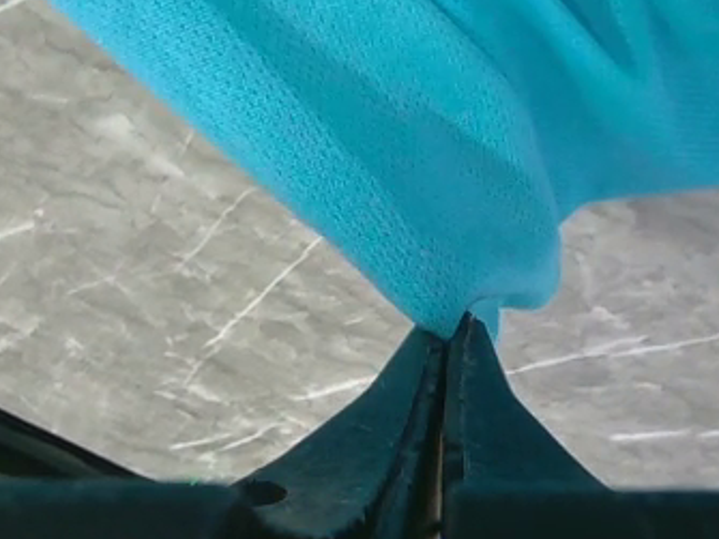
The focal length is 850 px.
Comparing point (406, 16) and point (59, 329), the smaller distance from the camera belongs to point (406, 16).
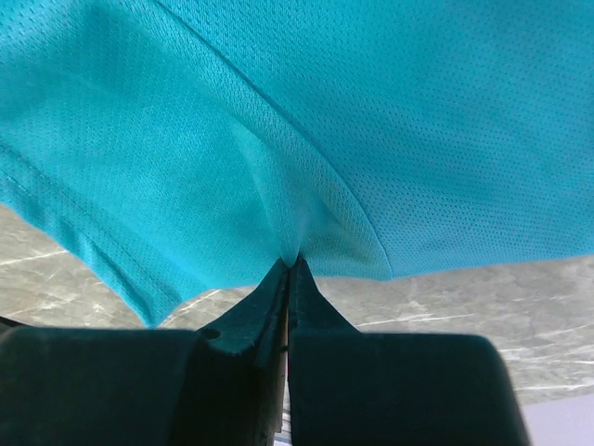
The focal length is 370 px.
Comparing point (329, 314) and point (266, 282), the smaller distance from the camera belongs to point (329, 314).
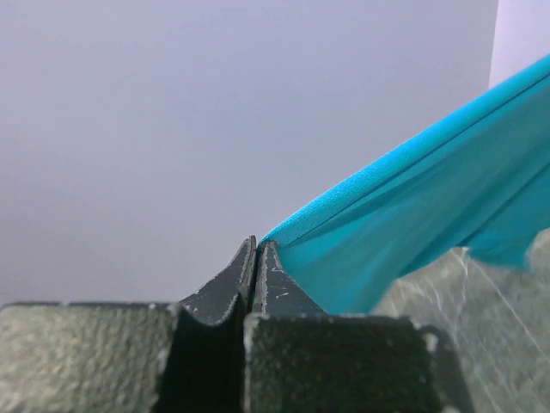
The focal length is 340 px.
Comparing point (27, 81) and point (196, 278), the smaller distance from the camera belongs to point (27, 81).
